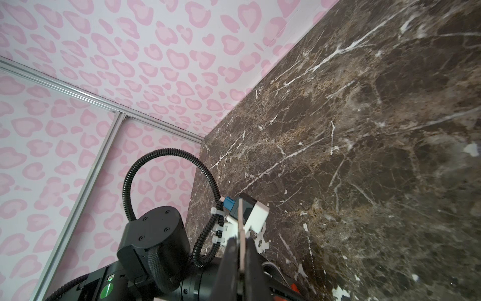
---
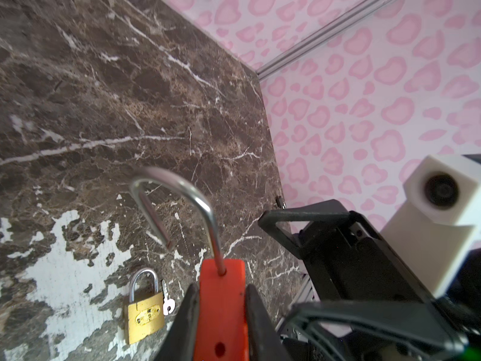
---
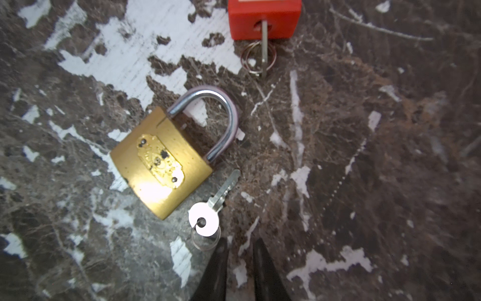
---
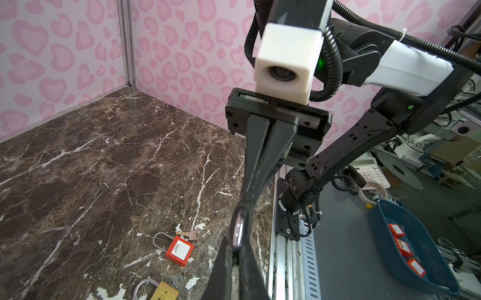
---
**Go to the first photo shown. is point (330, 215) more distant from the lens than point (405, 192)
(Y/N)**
Y

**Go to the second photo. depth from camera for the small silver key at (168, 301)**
About 0.278m

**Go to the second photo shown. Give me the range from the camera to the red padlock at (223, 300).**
About 0.085m

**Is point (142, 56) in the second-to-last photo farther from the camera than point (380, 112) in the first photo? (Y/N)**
N

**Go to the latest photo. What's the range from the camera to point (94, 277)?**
About 0.300m

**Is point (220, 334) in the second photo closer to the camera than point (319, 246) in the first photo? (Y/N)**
Y

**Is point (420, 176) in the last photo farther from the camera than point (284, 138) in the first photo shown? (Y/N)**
Y

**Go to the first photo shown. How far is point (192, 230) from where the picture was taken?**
About 0.653m

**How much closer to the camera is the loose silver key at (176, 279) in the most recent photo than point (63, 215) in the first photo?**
0.273m

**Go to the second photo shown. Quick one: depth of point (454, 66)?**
About 0.562m

